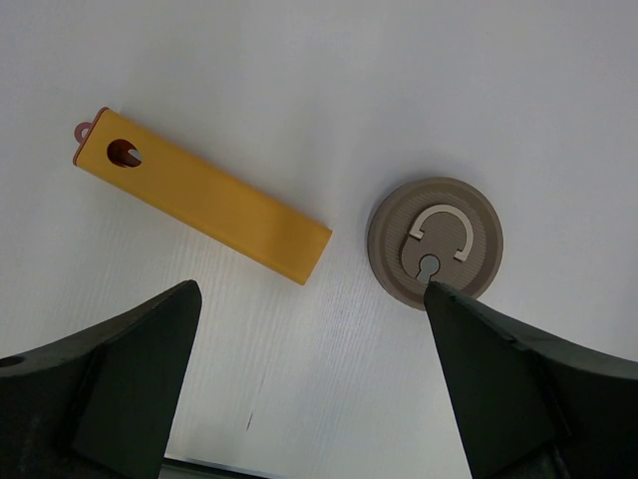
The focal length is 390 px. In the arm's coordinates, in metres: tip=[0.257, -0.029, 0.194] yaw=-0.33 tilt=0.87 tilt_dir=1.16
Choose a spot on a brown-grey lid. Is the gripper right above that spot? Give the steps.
Brown-grey lid: at (435, 230)
Going straight down, the gripper lands at: (296, 266)
Offset right in the picture ≈ 0.116 m
Offset up in the picture ≈ 0.030 m
Picture right, in the arm's axes = (cos(yaw), sin(yaw)) = (cos(-0.33), sin(-0.33)) = (0.946, -0.324)
Picture up, in the arm's axes = (-sin(yaw), cos(yaw)) = (0.324, 0.946)
Move = offset right * picture right + offset up * picture up = 0.116 * (0.946, -0.324) + 0.030 * (0.324, 0.946) = (0.119, -0.009) m
Target = tip + move = (0.257, -0.029) + (0.119, -0.009) = (0.376, -0.038) m
Distance to move = sqrt(0.119^2 + (-0.009)^2) = 0.119 m
Lined up (within 0.02 m)? 0.119 >= 0.02, so no
